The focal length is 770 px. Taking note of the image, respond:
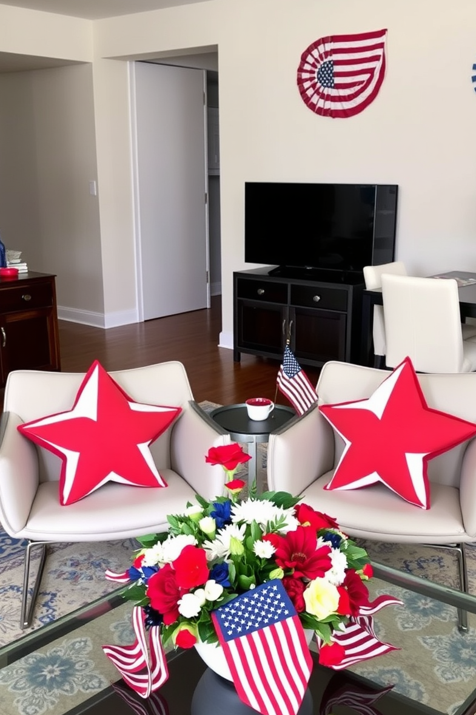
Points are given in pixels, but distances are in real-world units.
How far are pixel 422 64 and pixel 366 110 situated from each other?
0.47 metres

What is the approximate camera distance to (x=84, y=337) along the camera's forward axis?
6.55m

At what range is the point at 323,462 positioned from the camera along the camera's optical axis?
2688 mm

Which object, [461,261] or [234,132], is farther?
[234,132]

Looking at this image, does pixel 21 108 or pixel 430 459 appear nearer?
pixel 430 459

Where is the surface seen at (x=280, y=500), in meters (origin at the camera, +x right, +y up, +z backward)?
(0.09, -0.31, -1.68)

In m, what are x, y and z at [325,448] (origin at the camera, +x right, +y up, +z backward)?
(0.30, -0.32, -2.69)

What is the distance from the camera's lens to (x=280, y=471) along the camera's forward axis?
2.45 metres

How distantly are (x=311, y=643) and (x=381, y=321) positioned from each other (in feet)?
10.00

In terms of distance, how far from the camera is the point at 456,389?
103 inches

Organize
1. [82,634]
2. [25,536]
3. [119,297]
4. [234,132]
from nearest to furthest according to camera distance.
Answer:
[82,634], [25,536], [234,132], [119,297]

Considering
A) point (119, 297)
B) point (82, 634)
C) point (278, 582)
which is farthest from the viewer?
point (119, 297)

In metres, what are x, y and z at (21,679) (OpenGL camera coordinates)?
(-0.46, -0.68, -1.63)

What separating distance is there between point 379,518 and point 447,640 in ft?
2.02

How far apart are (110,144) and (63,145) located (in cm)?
48

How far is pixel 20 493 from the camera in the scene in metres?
2.38

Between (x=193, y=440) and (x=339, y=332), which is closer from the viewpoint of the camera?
(x=193, y=440)

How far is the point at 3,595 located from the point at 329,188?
11.5 feet

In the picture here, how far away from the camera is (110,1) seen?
5802 millimetres

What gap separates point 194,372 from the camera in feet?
17.6

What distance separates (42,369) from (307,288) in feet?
6.01

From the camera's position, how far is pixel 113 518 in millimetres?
2391

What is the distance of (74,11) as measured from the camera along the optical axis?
20.2 feet
